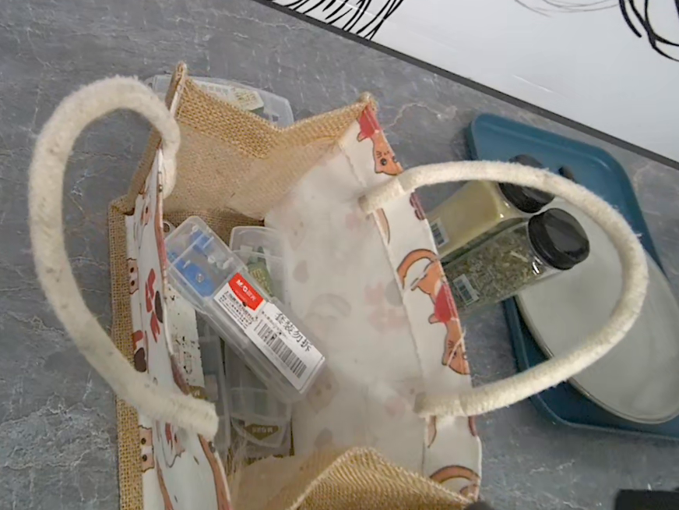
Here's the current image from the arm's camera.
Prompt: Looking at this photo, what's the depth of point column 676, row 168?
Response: Approximately 84.3 cm.

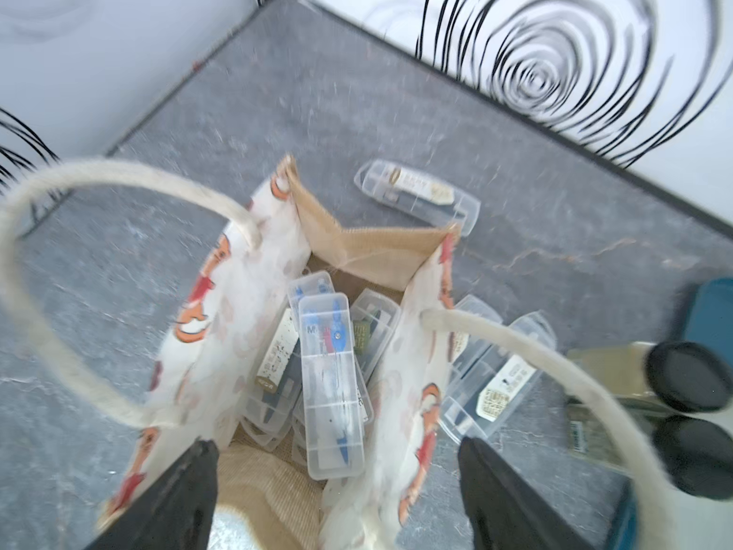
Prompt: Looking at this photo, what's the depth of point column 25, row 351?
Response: Approximately 30.6 cm.

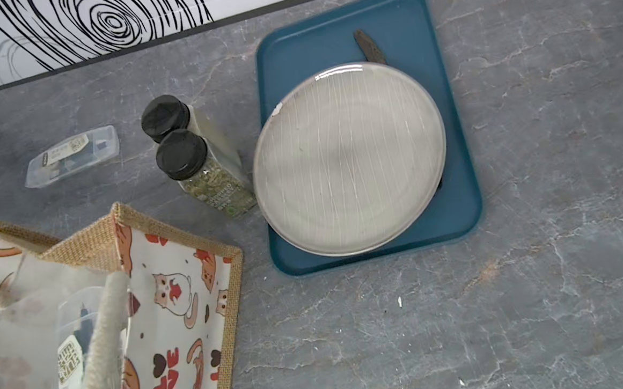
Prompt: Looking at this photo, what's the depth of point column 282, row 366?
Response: Approximately 34.6 cm.

